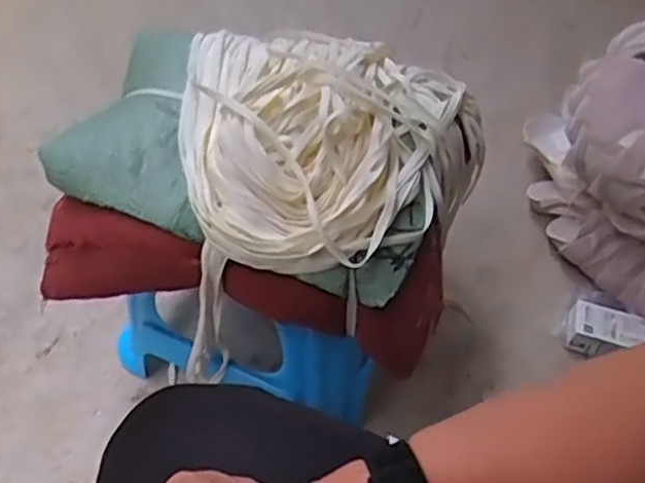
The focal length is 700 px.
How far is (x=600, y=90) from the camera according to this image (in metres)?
0.893

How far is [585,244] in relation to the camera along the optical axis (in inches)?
38.35

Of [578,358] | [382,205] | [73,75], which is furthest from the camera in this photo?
[73,75]

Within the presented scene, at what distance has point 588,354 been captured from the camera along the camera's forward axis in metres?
0.918

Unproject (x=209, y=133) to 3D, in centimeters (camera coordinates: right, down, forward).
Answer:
(-10.0, -9.6, 61.4)

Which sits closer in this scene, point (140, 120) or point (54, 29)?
point (140, 120)

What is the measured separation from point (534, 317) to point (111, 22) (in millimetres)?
847

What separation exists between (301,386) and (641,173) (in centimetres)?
47.7

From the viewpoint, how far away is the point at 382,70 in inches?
27.31

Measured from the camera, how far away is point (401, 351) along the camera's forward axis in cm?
63.9

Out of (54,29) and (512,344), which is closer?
(512,344)

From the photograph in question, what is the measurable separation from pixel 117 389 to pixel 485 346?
0.486 metres

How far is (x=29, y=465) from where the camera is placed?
2.551ft

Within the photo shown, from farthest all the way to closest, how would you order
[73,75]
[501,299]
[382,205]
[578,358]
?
[73,75] > [501,299] > [578,358] > [382,205]

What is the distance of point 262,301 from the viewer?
599mm

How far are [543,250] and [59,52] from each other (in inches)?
34.57

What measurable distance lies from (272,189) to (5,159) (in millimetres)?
650

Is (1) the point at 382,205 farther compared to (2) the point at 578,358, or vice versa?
(2) the point at 578,358

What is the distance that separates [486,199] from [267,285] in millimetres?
557

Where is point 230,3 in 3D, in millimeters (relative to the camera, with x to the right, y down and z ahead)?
(-178, -463, 1351)

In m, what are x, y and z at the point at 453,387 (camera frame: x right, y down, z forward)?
(0.171, 0.192, 0.914)

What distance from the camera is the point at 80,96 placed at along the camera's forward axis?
108.5 cm

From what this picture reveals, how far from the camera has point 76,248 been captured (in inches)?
24.19
